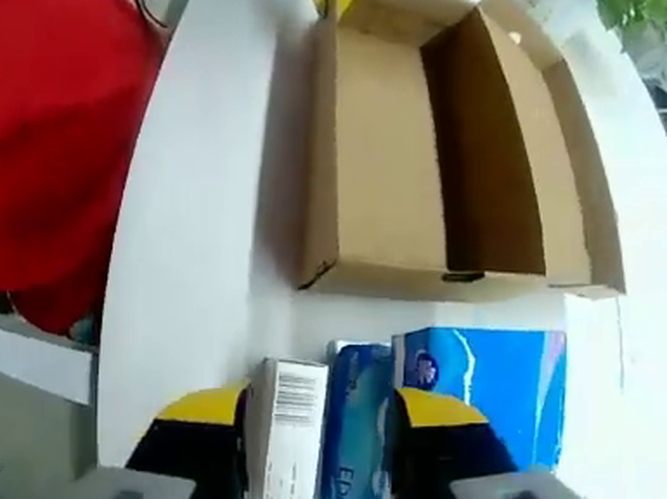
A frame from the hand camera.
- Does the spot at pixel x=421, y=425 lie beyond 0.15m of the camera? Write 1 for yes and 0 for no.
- 0
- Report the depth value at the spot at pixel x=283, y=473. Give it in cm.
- Depth: 17.3cm.
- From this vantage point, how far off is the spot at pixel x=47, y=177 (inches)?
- It's 8.6in away.
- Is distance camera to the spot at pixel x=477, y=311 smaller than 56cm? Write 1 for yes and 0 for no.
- 1
